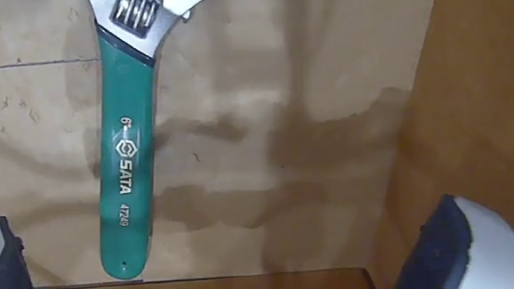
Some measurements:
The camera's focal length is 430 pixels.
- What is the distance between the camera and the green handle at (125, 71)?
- 0.146 m
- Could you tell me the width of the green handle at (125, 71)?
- 0.020 m
